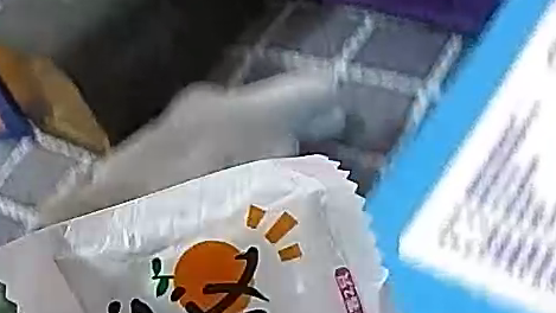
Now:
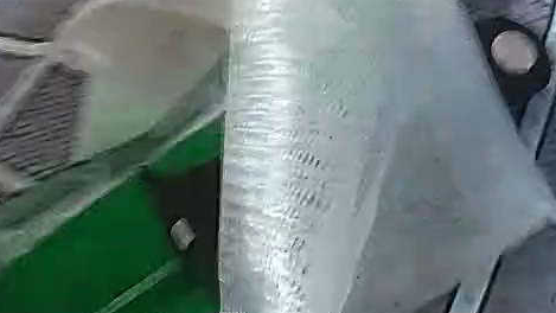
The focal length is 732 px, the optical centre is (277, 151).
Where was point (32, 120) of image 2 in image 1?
hidden
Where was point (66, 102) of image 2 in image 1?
hidden
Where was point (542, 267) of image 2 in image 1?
out of view
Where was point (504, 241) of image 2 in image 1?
out of view
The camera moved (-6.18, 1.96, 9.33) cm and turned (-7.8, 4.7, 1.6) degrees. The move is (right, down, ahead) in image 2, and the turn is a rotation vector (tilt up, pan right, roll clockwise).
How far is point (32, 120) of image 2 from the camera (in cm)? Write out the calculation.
Same point in image 1: hidden, so can't triangulate
Depth ≈ 18.6 cm
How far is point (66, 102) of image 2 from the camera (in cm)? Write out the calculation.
Same point in image 1: hidden, so can't triangulate
Depth ≈ 18.7 cm
